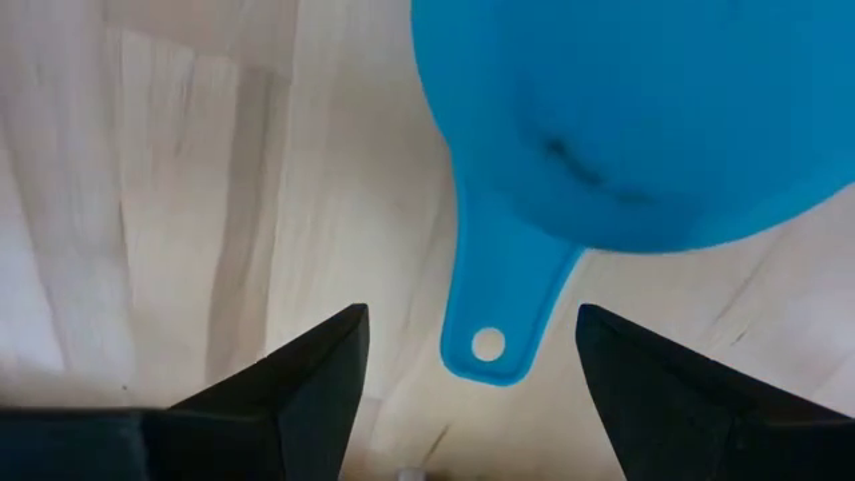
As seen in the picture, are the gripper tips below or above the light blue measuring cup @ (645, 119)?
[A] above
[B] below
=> [B]
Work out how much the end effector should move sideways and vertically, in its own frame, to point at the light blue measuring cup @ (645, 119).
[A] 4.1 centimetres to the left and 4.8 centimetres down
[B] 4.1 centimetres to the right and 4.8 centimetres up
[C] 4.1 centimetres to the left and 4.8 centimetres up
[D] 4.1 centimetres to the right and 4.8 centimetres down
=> [B]
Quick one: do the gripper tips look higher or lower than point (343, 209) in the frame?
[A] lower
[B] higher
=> [A]
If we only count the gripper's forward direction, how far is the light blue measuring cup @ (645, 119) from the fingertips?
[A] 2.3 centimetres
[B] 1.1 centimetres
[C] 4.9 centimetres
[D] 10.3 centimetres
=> [B]
